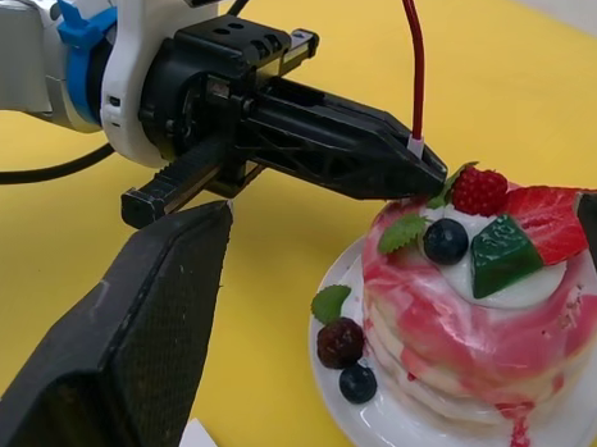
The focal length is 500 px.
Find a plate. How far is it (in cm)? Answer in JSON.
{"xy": [391, 432], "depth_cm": 18.2}
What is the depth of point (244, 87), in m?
0.17
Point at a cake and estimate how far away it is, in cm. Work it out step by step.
Position in the image: (484, 309)
Edge pixels: (363, 251), (595, 340)
Apparent span = √((595 − 363)² + (340 − 251)²) = 248 px
Real span ≈ 8.0 cm
Distance = focal length × real span / apparent span = 500 × 8.0 / 248 = 16.1 cm
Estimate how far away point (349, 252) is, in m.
0.24
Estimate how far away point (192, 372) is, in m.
0.08
